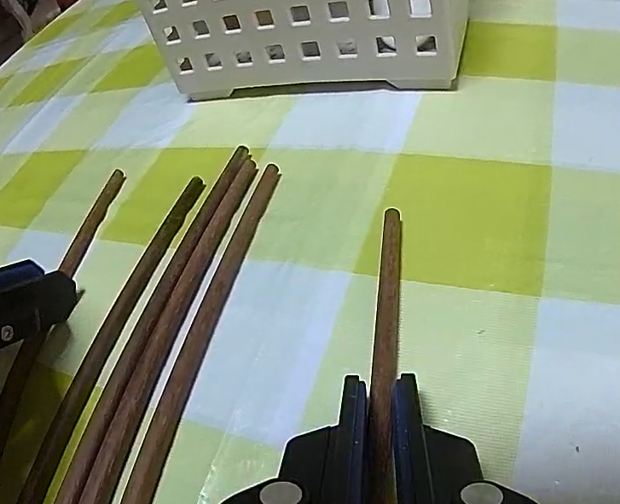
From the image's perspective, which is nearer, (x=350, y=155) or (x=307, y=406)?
(x=307, y=406)

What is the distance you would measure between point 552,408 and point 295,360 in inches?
2.83

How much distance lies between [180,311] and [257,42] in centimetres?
12.7

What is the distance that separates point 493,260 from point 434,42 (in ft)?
0.338

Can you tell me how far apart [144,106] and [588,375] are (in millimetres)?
259

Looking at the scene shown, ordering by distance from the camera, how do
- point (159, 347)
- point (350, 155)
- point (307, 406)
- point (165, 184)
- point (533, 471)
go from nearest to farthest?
point (533, 471)
point (307, 406)
point (159, 347)
point (350, 155)
point (165, 184)

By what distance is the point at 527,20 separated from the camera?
245 mm

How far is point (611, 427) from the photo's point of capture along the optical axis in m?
0.110

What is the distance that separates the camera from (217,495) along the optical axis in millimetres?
127

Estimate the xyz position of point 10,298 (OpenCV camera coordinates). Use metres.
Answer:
(-0.102, 0.015, 0.157)

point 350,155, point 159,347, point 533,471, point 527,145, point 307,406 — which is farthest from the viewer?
point 350,155

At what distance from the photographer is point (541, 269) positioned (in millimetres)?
145

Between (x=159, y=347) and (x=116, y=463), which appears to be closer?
(x=116, y=463)

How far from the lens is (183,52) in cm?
24.0

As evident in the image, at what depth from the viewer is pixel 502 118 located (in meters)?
0.195

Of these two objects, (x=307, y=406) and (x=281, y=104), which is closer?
(x=307, y=406)

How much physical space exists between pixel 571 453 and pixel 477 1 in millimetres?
257

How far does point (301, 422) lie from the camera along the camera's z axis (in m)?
0.135

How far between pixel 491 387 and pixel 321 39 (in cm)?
15.9

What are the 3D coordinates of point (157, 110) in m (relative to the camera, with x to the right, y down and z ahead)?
(-0.085, -0.077, 0.273)

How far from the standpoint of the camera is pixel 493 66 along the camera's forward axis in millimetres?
221

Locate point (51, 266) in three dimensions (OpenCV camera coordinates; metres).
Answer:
(-0.113, 0.006, 0.211)

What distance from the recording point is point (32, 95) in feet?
1.196
